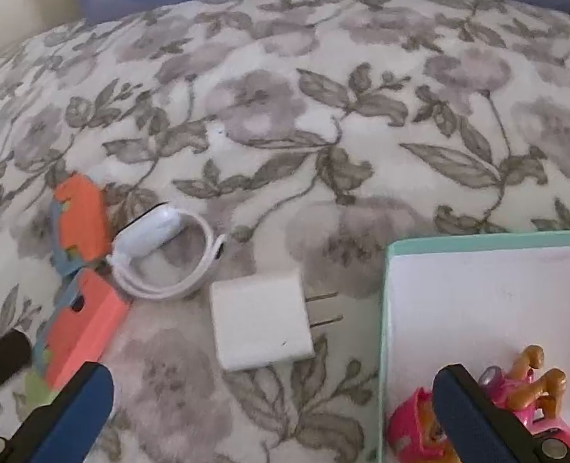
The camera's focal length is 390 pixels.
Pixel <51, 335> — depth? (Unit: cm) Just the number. 18.3
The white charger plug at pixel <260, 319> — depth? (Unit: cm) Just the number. 16.4
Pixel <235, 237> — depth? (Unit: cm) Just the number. 21.1
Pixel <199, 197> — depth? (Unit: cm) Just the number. 22.6
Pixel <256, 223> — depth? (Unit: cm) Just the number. 21.2
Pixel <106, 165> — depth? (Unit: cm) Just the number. 25.2
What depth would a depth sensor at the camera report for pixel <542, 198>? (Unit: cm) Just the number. 19.1
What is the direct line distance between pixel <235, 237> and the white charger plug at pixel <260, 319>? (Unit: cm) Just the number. 6.1
